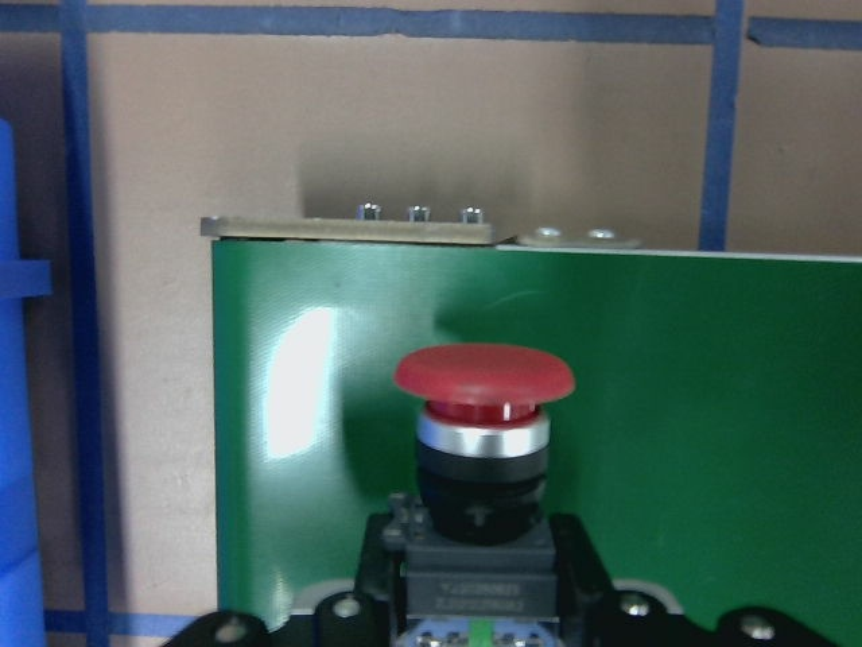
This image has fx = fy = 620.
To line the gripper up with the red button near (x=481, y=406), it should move 0.002 meters to the left and 0.043 meters up.
